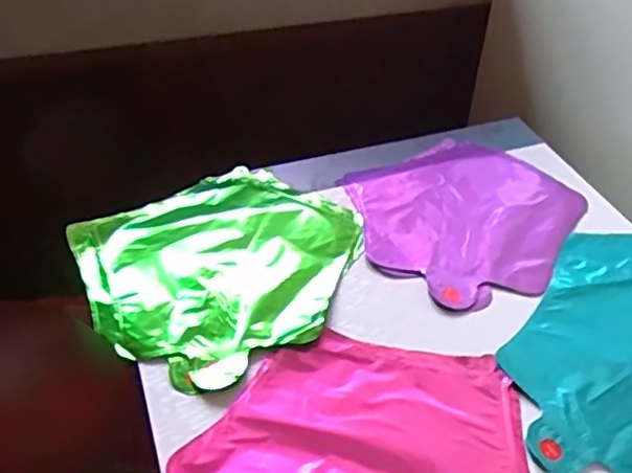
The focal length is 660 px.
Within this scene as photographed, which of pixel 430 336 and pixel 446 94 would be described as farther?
pixel 446 94

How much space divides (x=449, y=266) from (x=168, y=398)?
271 mm

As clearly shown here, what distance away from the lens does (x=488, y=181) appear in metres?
0.711

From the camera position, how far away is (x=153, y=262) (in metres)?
0.588

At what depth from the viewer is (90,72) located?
0.967 m

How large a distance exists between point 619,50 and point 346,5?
1.834 ft

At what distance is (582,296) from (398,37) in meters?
0.629

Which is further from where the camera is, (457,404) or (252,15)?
(252,15)

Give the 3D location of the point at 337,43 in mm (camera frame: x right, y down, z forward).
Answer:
(34, -306, 1040)

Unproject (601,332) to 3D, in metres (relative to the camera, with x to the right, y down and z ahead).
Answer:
(0.239, 0.080, 0.549)

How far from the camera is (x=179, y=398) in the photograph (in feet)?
1.611

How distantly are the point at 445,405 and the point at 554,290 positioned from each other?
16.8 centimetres

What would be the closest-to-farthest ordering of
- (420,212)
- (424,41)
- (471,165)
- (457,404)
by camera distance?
(457,404)
(420,212)
(471,165)
(424,41)

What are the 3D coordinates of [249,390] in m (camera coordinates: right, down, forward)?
(-0.050, 0.115, 0.490)

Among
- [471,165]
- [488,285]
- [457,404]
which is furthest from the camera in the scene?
[471,165]

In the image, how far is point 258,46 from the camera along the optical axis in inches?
39.43

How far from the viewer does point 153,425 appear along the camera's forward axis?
1.549 feet

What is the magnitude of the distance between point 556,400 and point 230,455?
0.244 meters

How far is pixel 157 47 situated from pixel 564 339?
2.476 ft

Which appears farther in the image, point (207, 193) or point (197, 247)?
point (207, 193)

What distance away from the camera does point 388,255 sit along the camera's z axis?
0.608m

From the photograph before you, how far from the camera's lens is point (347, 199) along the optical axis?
67.5 centimetres

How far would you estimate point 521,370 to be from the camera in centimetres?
51.0
